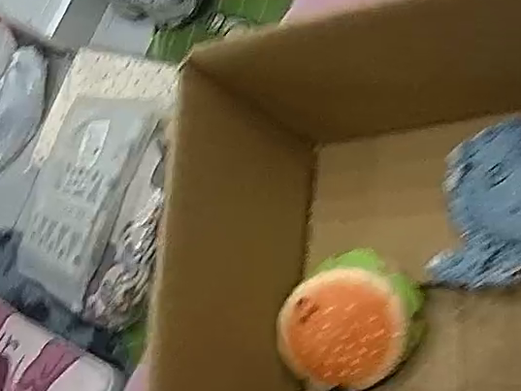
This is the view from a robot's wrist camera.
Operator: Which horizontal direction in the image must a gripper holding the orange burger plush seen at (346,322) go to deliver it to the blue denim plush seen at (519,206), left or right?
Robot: right
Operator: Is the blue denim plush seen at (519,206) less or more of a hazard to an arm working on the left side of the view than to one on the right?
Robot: less
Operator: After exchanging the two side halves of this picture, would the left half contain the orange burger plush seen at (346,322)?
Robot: yes
